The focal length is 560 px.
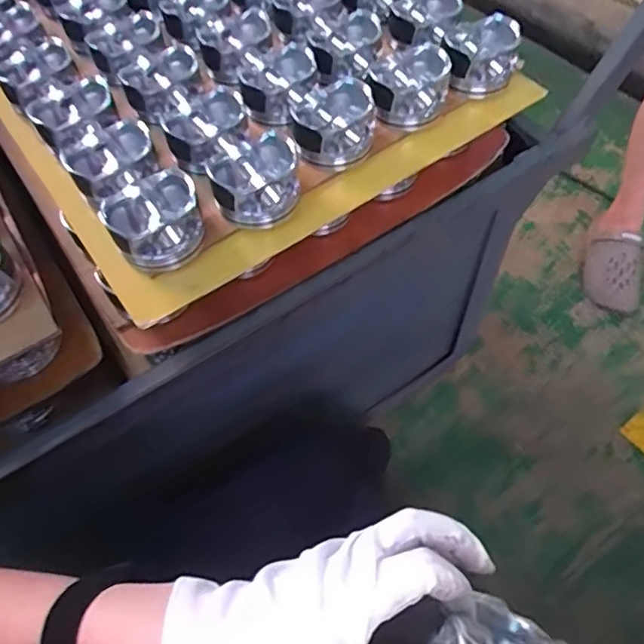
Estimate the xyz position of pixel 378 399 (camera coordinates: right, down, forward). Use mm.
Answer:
(95, 131, 952)

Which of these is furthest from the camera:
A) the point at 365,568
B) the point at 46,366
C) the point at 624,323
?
the point at 624,323

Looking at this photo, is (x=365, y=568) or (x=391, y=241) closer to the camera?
(x=365, y=568)

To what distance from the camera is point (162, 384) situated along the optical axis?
0.498 meters

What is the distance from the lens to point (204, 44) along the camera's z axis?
615 millimetres

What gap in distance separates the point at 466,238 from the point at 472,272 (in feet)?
0.401

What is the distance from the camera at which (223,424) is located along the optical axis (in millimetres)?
656

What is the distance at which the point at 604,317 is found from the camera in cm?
129.3

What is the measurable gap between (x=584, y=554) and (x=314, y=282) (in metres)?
0.821

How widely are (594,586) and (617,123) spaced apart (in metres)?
1.174

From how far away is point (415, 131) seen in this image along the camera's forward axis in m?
0.591

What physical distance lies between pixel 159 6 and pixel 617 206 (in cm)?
108.4

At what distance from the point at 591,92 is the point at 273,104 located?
1.198 feet

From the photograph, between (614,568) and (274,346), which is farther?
(614,568)

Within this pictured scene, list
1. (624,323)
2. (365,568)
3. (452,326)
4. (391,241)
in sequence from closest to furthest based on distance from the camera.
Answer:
(365,568)
(391,241)
(452,326)
(624,323)

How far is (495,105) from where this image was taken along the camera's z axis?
60.1 centimetres

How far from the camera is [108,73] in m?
0.623

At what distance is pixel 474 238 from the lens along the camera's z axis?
702 millimetres

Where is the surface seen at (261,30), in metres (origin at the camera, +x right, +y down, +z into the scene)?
(-0.066, -0.315, 0.607)

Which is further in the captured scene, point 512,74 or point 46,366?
point 512,74

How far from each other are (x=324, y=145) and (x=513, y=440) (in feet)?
2.752

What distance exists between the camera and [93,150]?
53.1 cm

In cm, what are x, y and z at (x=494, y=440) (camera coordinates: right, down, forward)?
(35.5, 24.3, 115.7)
